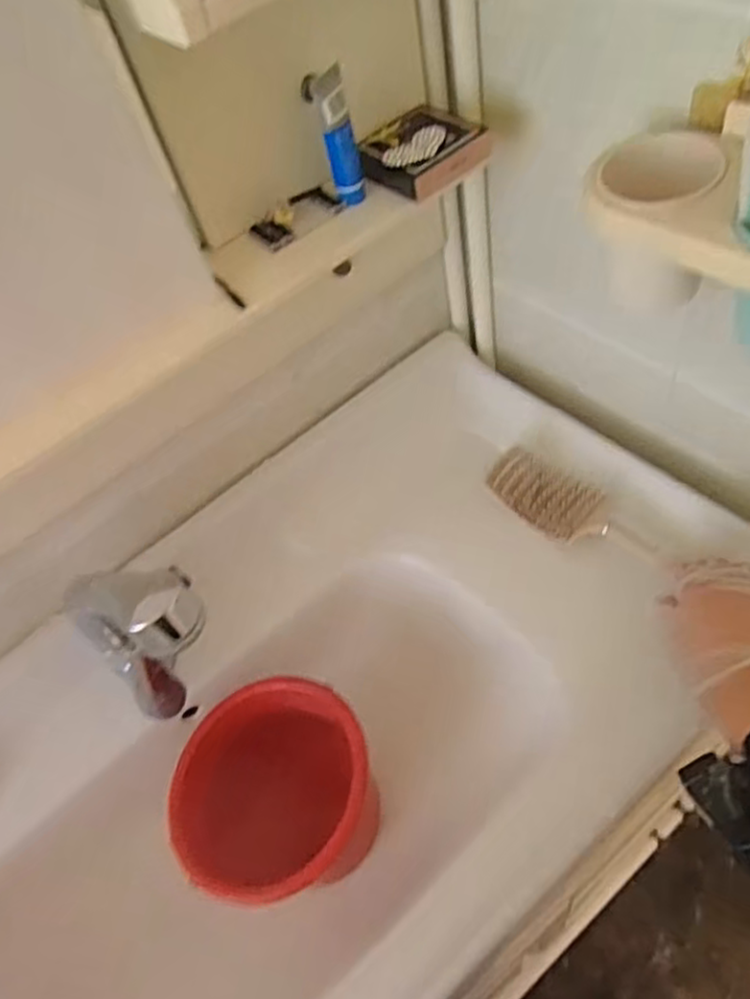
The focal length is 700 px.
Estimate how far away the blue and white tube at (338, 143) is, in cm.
54.2
